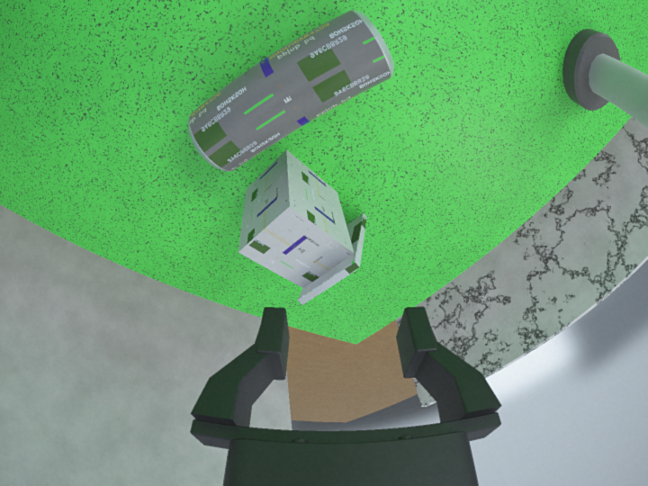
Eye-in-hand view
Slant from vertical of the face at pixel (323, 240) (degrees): 90°
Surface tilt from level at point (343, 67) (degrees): 3°
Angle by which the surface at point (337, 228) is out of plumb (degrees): 0°
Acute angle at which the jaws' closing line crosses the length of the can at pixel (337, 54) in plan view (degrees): 30°
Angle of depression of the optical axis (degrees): 45°
